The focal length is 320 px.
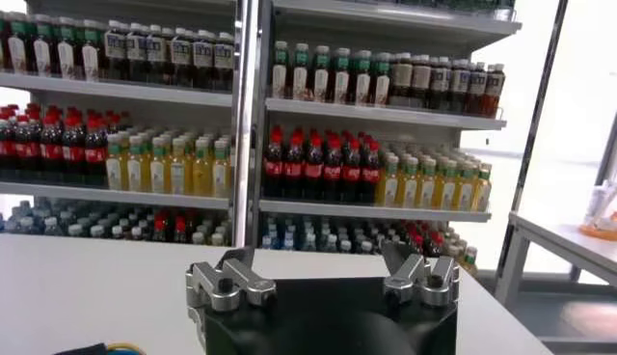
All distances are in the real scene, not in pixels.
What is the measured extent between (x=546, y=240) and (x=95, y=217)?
1.575 m

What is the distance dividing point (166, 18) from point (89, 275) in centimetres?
118.2

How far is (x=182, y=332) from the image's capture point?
1.277 ft

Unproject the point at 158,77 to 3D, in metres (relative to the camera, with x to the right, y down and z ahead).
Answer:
(-0.514, -0.356, 1.065)

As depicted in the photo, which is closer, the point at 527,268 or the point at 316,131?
the point at 316,131

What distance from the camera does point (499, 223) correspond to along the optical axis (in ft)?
5.948

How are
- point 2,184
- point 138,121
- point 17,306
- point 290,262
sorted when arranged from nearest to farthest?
point 17,306
point 290,262
point 2,184
point 138,121

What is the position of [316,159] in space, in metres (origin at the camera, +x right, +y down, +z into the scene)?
(0.020, -0.085, 1.149)

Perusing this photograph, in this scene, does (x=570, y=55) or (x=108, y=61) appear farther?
(x=570, y=55)

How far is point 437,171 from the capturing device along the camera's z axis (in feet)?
4.019

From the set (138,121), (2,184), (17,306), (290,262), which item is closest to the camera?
(17,306)

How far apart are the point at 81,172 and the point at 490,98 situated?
58.92 inches

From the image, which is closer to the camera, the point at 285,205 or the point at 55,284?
the point at 55,284

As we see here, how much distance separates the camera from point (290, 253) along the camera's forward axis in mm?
615

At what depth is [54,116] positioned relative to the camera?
1.078 meters

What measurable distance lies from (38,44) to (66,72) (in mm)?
108

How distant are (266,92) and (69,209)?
907 mm

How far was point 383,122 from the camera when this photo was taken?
4.806 ft

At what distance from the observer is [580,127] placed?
1844 mm

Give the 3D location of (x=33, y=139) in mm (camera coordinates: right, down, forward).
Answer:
(-932, -147, 1055)

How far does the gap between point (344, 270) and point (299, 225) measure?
78.9 centimetres

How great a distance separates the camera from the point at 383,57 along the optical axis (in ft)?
3.674

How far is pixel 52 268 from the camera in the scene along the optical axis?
1.610 ft
